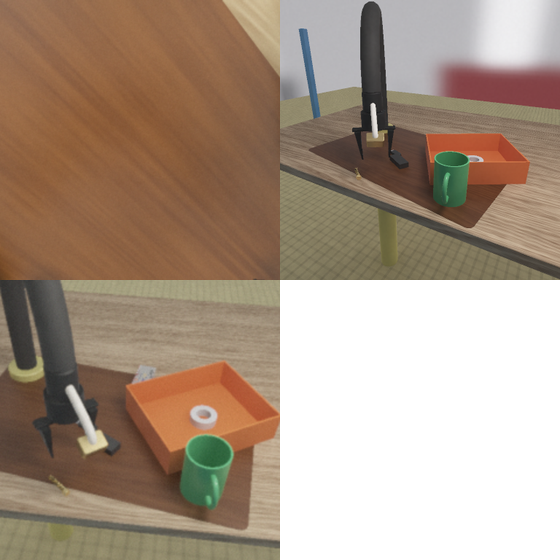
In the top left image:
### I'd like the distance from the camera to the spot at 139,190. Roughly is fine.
About 5 inches

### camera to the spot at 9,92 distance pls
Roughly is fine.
About 4 inches

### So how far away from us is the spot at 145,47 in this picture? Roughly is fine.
About 4 inches

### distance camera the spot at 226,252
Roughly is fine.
About 5 inches

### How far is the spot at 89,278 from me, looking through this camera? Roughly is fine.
About 5 inches

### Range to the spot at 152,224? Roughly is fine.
About 5 inches

